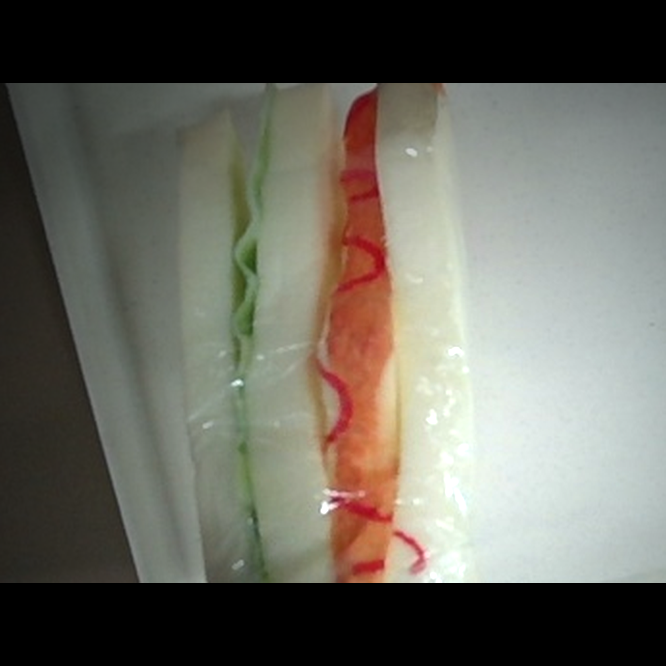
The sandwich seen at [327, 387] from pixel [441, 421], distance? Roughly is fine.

approximately 18 millimeters

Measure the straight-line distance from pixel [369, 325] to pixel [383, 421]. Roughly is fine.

approximately 14 millimeters

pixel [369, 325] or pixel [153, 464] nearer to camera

pixel [369, 325]

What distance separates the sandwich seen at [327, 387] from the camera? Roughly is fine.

approximately 110 millimeters

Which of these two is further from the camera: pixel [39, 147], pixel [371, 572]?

pixel [39, 147]

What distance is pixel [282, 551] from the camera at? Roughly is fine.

approximately 107 millimeters

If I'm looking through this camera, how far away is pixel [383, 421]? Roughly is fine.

approximately 108 millimeters

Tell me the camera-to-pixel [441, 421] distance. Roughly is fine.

approximately 110 millimeters

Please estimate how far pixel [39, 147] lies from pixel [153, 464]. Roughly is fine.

approximately 87 millimeters

